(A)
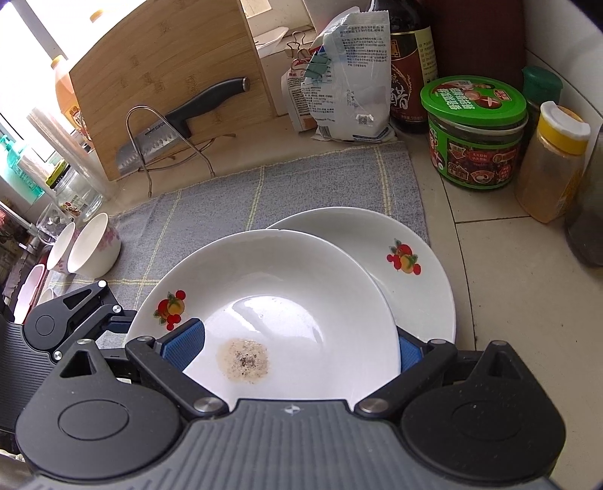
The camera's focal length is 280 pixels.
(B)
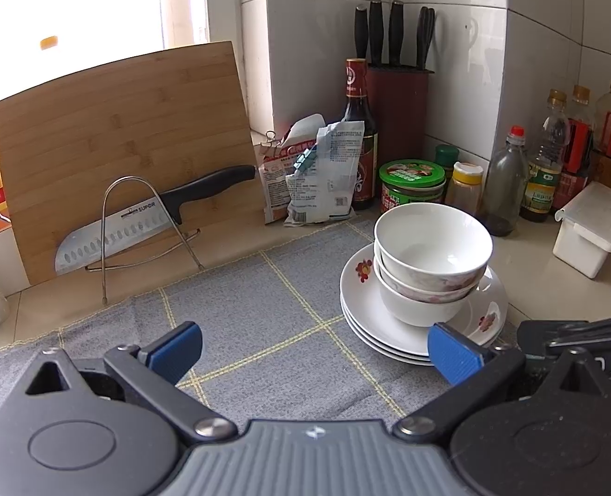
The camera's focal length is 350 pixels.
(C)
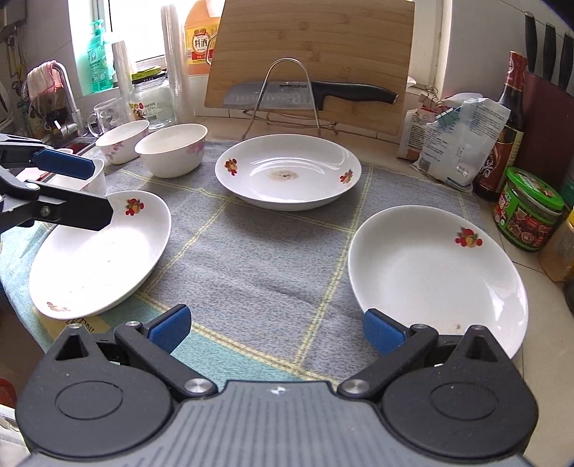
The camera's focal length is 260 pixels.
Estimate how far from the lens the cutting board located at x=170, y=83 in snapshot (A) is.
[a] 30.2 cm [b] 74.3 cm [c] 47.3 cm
a

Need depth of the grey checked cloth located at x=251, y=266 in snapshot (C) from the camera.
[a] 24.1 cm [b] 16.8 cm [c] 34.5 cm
a

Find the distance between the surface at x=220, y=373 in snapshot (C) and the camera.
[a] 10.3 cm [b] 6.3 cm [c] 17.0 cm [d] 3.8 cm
c

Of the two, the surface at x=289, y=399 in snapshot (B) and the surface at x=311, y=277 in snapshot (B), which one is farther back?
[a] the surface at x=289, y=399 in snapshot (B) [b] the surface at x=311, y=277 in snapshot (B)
b

